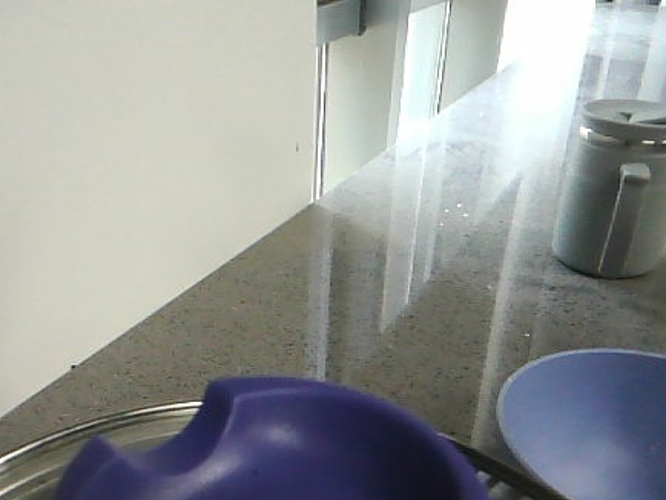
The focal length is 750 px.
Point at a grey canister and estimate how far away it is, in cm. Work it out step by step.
Pixel: (625, 175)
Edges: (599, 274), (642, 100)
Size in the image = sqrt((642 - 599)^2 + (274 - 100)^2) = 179 px
Actual size ≈ 14.4 cm
Distance from the camera = focal length * actual size / size in the image = 750 * 14.4 / 179 = 60.3 cm
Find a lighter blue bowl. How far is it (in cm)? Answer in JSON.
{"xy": [648, 437], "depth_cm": 39.6}
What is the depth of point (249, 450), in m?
0.11
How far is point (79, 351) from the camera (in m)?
0.49
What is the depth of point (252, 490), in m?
0.10
